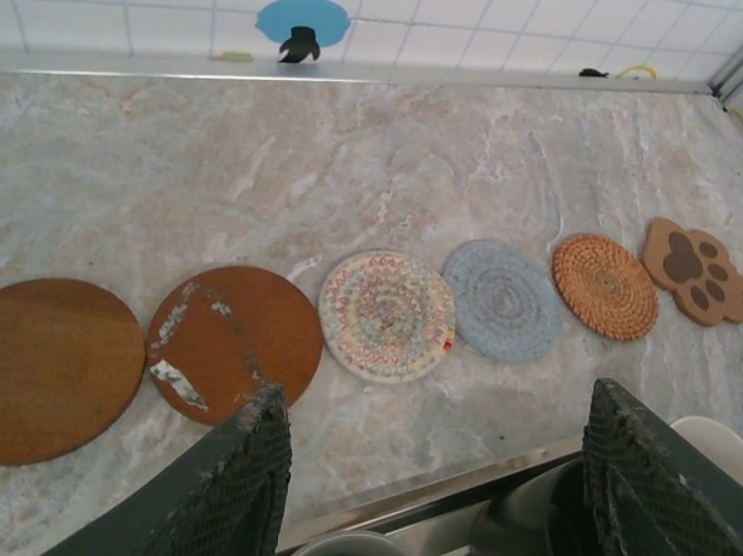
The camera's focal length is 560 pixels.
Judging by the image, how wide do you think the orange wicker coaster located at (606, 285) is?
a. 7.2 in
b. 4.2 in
b
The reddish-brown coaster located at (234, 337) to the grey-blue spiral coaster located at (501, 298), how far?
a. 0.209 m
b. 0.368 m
a
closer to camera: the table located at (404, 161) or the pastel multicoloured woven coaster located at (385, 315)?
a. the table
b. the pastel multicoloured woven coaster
b
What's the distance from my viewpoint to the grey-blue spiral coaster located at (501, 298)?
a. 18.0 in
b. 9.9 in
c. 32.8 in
a
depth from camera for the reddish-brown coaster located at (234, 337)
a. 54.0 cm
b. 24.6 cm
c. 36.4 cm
c
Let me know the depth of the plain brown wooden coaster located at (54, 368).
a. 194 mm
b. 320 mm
b
